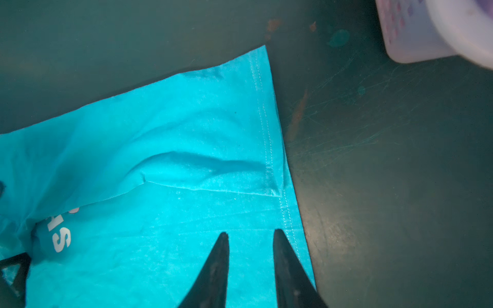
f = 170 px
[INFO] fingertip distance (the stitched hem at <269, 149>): 11 centimeters
